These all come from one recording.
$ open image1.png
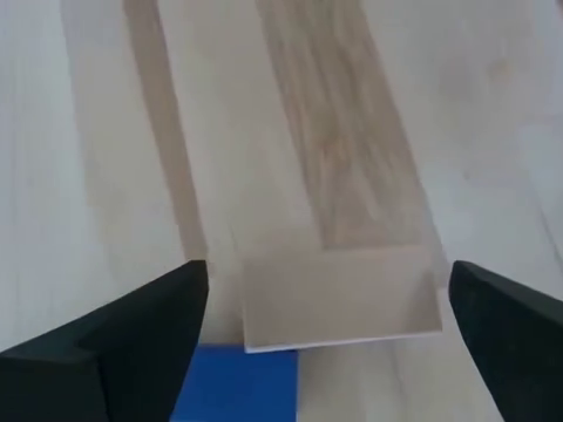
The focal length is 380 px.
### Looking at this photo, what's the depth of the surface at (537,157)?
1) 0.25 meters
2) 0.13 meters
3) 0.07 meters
2)

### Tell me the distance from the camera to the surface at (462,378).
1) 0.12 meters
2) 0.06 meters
1)

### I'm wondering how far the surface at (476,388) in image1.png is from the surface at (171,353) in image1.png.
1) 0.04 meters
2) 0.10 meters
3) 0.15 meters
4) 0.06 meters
2)

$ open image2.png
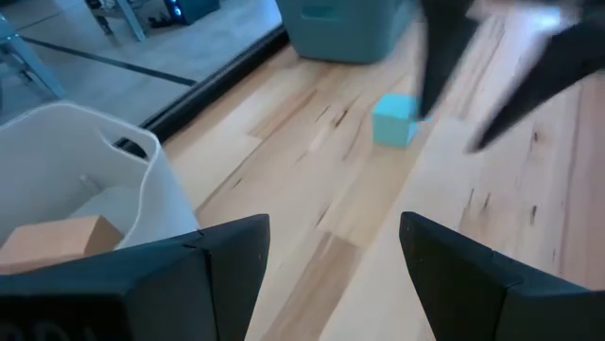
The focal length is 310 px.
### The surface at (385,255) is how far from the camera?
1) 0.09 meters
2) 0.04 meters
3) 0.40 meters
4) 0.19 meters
4)

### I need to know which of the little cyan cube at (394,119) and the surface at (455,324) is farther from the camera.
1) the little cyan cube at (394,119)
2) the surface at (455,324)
1)

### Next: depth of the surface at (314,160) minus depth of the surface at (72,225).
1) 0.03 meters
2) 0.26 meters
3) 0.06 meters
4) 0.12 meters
3)

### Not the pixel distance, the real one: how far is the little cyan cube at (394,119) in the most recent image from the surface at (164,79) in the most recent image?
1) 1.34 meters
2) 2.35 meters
2)

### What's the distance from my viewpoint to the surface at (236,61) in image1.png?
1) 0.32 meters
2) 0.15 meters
2)

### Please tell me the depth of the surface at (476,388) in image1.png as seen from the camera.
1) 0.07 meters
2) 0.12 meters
2)

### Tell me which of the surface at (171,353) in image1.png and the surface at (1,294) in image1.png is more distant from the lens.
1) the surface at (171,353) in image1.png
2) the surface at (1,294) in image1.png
2)

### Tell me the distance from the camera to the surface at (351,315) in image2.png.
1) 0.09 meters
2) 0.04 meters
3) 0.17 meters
3)

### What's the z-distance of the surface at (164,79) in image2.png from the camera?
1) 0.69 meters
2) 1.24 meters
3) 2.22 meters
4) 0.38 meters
3)

